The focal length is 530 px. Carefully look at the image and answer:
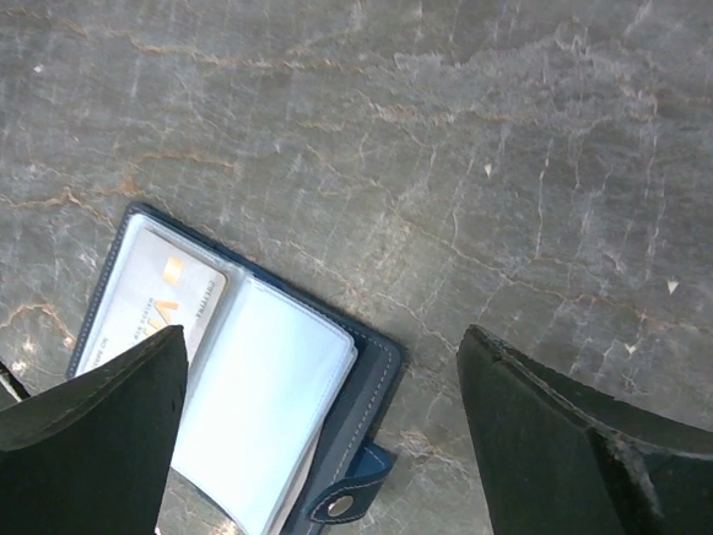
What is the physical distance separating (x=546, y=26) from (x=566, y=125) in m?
0.038

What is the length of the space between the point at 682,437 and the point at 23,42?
375mm

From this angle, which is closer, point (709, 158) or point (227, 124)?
point (709, 158)

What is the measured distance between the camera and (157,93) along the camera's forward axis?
265mm

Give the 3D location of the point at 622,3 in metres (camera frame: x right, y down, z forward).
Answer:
(0.091, -0.090, 0.186)

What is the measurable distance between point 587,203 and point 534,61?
55mm

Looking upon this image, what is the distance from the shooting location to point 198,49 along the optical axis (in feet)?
0.842

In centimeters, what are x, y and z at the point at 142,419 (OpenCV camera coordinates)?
(-4.5, 3.2, 10.9)

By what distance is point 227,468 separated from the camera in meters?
0.221

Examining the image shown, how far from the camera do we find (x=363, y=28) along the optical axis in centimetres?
22.3

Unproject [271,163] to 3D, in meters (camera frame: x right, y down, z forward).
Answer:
(-0.038, -0.046, 0.236)

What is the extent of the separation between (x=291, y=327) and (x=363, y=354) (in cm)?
3.2

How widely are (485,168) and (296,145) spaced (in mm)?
82

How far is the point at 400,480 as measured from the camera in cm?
20.6

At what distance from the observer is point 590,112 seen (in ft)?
0.617

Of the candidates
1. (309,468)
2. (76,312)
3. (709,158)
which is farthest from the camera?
(76,312)

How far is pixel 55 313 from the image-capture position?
286 mm

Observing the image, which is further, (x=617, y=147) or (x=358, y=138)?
(x=358, y=138)

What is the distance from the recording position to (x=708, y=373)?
0.171 meters

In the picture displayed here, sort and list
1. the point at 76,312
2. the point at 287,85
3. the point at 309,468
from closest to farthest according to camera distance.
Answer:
the point at 309,468 → the point at 287,85 → the point at 76,312

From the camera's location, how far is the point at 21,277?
0.298m

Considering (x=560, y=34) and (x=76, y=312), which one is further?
(x=76, y=312)

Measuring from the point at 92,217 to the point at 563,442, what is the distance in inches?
10.50
